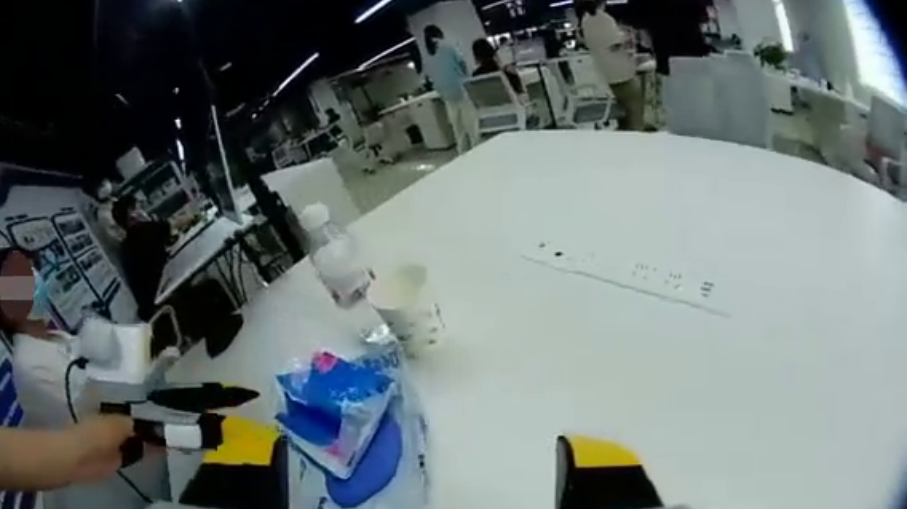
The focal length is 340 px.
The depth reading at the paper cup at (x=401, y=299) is 31.5 centimeters.
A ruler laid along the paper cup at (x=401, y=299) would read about 8.5 centimeters.
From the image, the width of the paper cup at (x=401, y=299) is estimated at 4.9 centimeters.
